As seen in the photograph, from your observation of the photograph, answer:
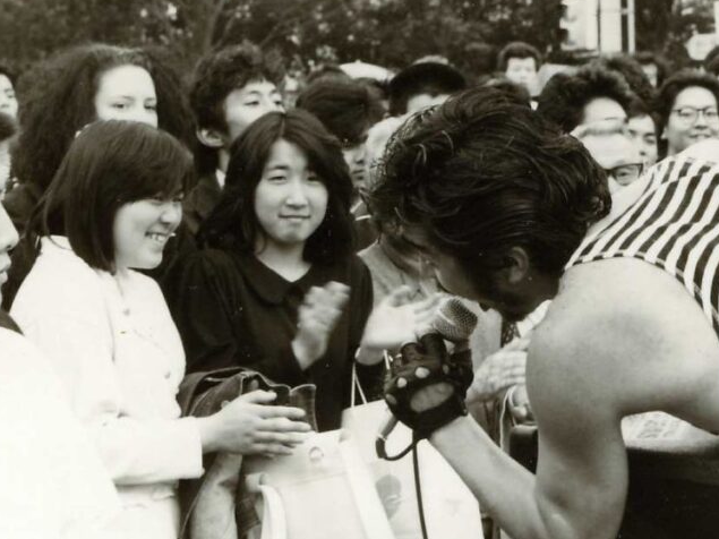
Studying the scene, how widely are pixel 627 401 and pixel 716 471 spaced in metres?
0.25

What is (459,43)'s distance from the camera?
22.5 metres

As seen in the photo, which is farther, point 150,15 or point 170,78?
point 150,15

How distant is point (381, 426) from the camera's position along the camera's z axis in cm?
335

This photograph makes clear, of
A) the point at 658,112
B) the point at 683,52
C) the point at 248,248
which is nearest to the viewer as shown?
the point at 248,248

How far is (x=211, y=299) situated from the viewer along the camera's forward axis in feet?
11.7

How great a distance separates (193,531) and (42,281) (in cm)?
67

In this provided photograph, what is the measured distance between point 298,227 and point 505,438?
90cm

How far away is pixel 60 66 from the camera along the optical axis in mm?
4100

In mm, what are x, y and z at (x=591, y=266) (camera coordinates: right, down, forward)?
(388, -5, 2256)

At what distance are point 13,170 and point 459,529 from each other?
165 cm

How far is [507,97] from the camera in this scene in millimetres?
2455

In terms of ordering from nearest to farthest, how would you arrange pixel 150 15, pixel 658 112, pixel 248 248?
pixel 248 248
pixel 658 112
pixel 150 15

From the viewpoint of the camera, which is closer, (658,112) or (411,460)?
(411,460)

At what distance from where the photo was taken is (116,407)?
118 inches

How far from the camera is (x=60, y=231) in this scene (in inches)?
130

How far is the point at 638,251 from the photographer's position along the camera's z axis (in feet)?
7.36

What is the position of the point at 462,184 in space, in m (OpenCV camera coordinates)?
(0.18, -0.15, 2.34)

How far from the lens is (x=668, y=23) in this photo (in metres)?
29.8

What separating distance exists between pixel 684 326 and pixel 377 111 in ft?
11.7

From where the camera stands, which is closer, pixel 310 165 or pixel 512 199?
pixel 512 199

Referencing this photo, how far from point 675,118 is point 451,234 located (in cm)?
493

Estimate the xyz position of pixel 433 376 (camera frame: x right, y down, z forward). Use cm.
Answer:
(14, 20, 257)
